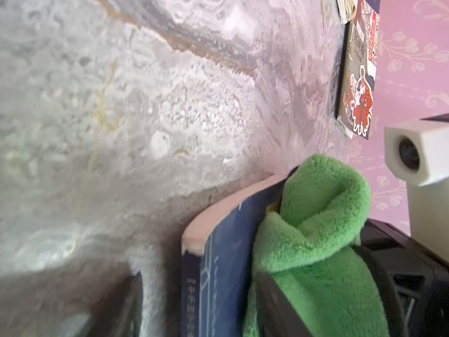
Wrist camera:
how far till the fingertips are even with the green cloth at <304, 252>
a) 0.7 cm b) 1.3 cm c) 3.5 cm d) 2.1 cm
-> c
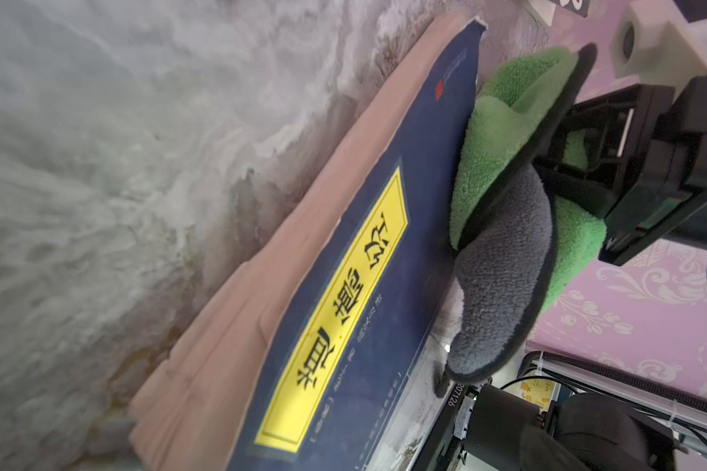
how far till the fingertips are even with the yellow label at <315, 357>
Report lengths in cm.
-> 1.8 cm.
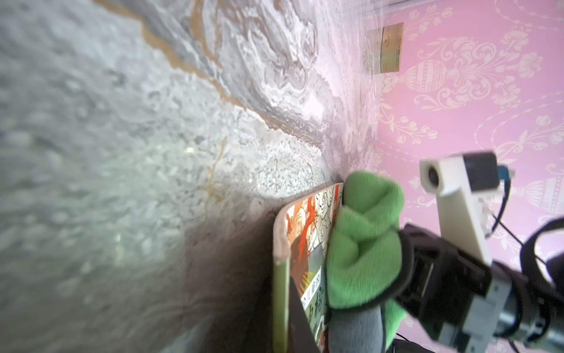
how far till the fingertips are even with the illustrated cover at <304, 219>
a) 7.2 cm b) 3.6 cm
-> b
